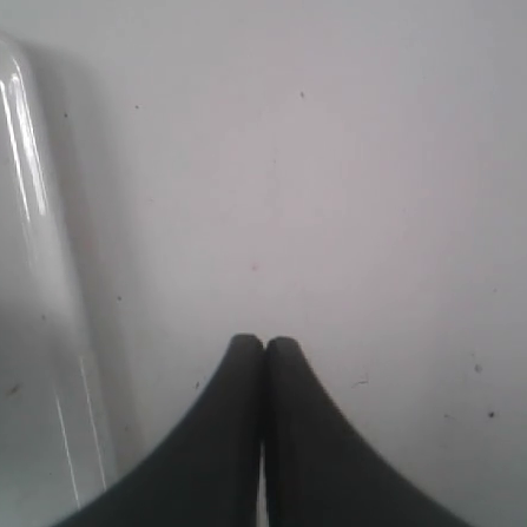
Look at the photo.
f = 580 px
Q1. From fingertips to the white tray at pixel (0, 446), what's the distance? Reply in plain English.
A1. Straight-line range from the fingertips to the white tray at pixel (0, 446): 15.3 centimetres.

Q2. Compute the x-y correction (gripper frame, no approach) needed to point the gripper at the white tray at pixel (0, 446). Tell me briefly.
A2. Go 10.0 centimetres to the left and 8.4 centimetres down.

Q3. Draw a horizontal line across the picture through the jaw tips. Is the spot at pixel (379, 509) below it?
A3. Yes.

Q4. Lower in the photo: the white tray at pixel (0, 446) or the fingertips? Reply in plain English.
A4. In the photo, the white tray at pixel (0, 446) appears lower than the fingertips.

